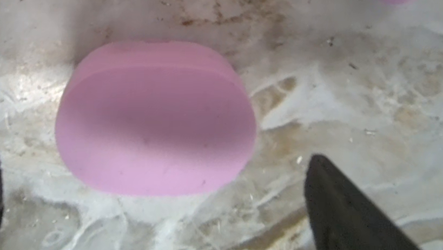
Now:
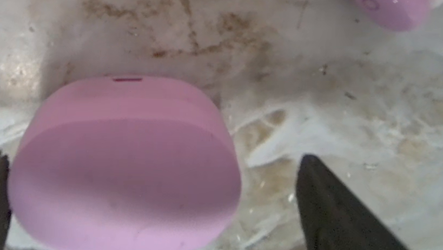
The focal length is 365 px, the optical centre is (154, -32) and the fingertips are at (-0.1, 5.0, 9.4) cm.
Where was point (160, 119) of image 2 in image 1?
[191, 69]
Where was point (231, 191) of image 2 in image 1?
[248, 135]
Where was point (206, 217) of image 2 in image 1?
[226, 156]
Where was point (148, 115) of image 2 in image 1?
[181, 66]
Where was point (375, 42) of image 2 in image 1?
[375, 18]
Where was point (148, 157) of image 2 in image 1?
[179, 102]
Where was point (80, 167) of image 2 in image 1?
[117, 110]
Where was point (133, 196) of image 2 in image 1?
[165, 137]
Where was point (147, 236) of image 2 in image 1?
[175, 173]
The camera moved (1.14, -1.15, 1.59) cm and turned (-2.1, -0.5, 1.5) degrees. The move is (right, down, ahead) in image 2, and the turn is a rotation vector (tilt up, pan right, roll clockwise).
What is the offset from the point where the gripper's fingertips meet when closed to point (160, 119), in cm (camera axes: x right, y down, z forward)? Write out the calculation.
In image 1: (191, 69)
Lens distortion: small
With the camera's turn undone = (191, 69) rotated by (2.1, 0.5, -1.5) degrees = (196, 54)
Disparity in y = 54 − 119 = -65 px
Pixels from centre = 54 − (-32) = 86 px
Depth = (focal length × move down − pixels from centre × move ahead) / disparity = (365 × (-1.15) − 86 × 1.59) / (-65) = (-419.75 − 136.74) / (-65) = -556.49 / (-65) = 8.6 cm
Right of the camera ≈ 0.1 cm
Down from the camera ≈ 3.3 cm
Offset = (right, down, depth) − fingertips = (0.1, 3.3, 8.6) − (-0.1, 5.0, 9.4) = (0.2, -1.7, -0.8) cm
Would the fingertips close on that exact spot? no
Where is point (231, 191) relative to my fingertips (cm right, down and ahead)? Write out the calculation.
In image 1: (248, 135)
Lens distortion: small
With the camera's turn undone = (248, 135) rotated by (2.1, 0.5, -1.5) degrees = (254, 117)
Disparity in y = 117 − 191 = -74 px
Pixels from centre = 117 − (-32) = 149 px
Depth = (focal length × move down − pixels from centre × move ahead) / disparity = (365 × (-1.15) − 149 × 1.59) / (-74) = (-419.75 − 236.91) / (-74) = -656.66 / (-74) = 8.9 cm
Right of the camera ≈ 1.9 cm
Down from the camera ≈ 5.1 cm
Offset = (right, down, depth) − fingertips = (1.9, 5.1, 8.9) − (-0.1, 5.0, 9.4) = (2.0, 0.1, -0.5) cm
Would the fingertips close on that exact spot? yes
